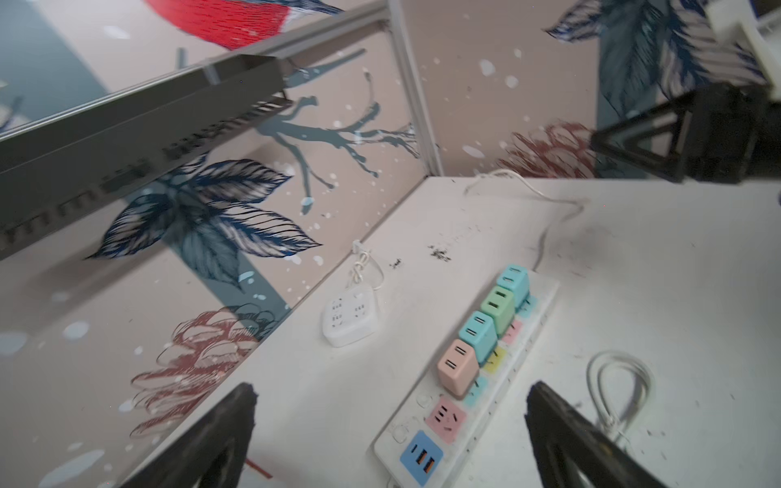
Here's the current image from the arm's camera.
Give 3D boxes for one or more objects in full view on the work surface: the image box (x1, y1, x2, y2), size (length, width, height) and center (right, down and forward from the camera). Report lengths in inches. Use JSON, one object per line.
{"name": "white power strip", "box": [321, 283, 380, 347], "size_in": [4.0, 3.3, 1.3], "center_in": [-2.6, 4.7, 19.1]}

